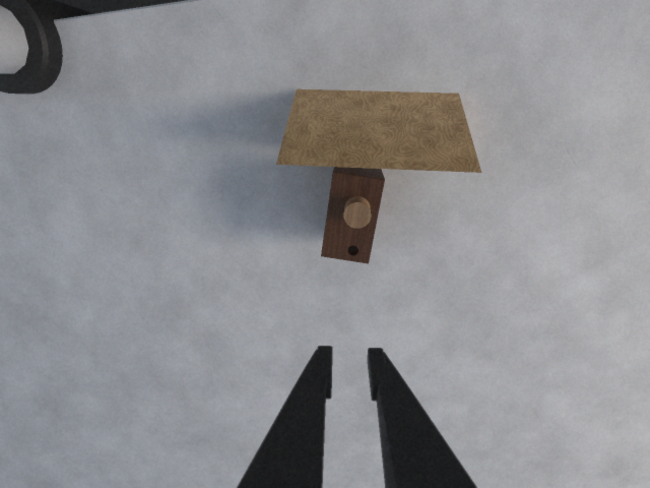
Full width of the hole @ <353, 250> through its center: 1.0 cm
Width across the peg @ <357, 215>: 2.2 cm
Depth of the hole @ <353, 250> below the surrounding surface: 0.9 cm
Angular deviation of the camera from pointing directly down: 22°
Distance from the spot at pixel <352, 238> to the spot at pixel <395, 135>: 9.2 cm
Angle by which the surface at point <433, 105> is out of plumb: 29°
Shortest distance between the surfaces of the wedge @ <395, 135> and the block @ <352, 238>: 1.0 cm
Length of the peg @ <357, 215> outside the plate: 2.0 cm
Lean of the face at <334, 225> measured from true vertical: 90°
